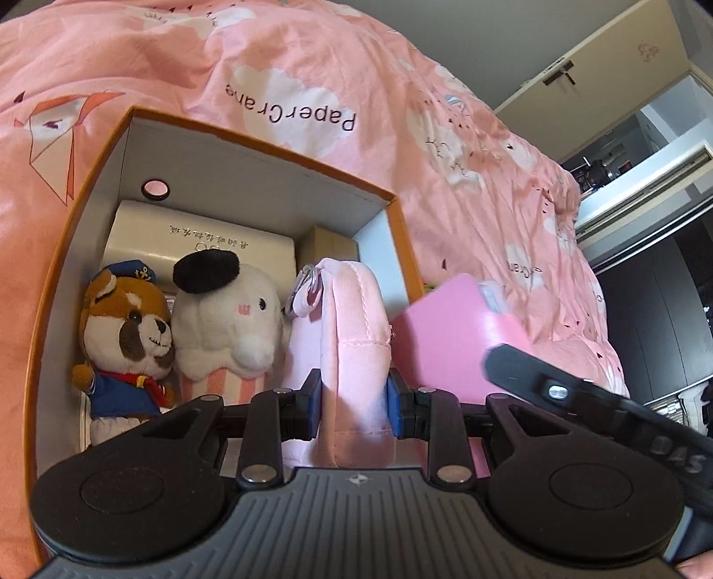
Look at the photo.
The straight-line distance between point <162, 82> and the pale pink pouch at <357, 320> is 0.34 m.
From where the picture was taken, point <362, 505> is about 0.05 m away.
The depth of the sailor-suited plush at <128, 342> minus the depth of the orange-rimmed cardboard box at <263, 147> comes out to -0.05 m.
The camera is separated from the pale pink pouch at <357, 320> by 0.15 m.
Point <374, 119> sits 0.38 m from the camera.
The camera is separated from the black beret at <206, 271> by 0.17 m.
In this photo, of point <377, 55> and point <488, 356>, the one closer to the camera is point <488, 356>.
